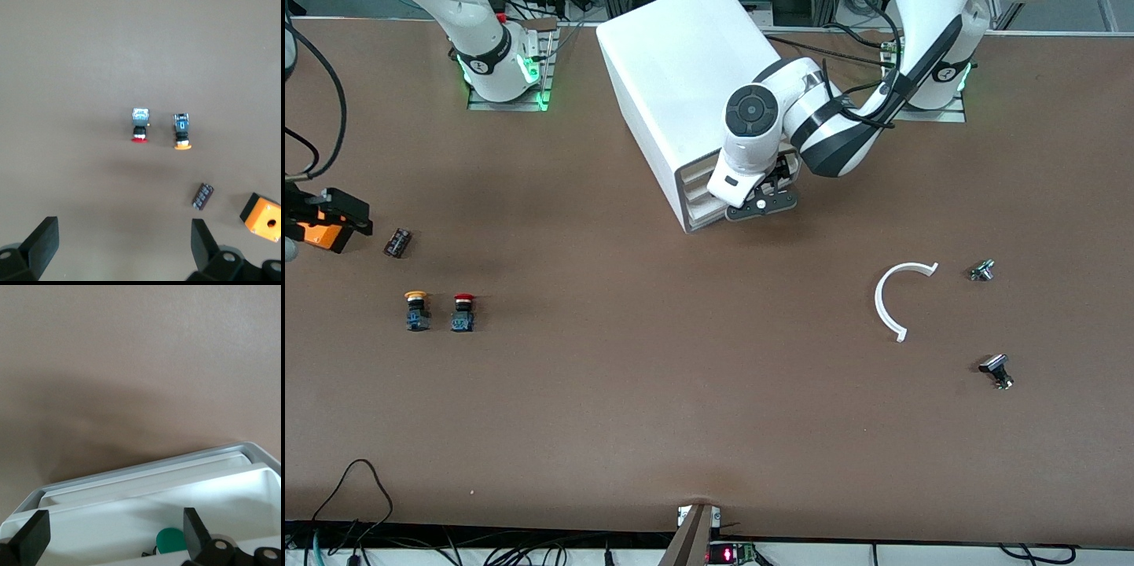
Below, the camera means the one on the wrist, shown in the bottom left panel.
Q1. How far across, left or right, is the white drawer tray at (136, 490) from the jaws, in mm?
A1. right by 14 mm

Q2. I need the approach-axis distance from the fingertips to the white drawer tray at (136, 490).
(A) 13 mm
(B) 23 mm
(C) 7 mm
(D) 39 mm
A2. (D)

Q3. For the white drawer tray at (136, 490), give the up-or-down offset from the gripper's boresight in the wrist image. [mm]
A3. up by 3 mm

